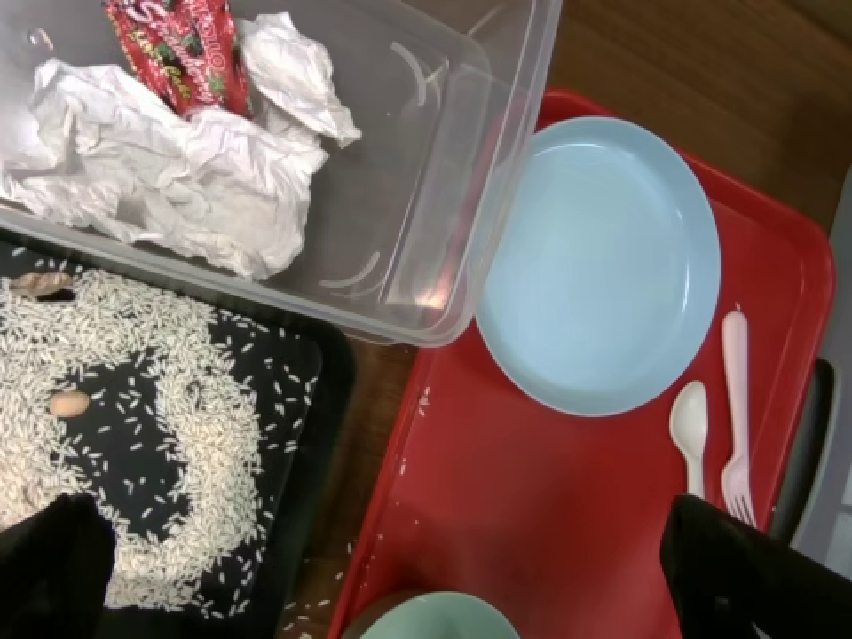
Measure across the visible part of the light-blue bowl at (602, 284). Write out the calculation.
Physical span ≈ 18.4 cm
Opposite edges: (563, 410), (653, 135)
Span in pixels = sqrt((653 - 563)^2 + (410 - 135)^2) = 289 px
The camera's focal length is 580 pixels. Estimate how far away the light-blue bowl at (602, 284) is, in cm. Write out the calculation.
Distance = focal length * physical span / span in pixels = 580 * 18.4 / 289 = 36.9 cm
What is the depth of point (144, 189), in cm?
27.5
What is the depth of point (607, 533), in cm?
39.0
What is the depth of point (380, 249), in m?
0.333
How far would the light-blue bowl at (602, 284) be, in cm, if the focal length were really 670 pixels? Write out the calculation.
Distance = focal length * physical span / span in pixels = 670 * 18.4 / 289 = 42.7 cm
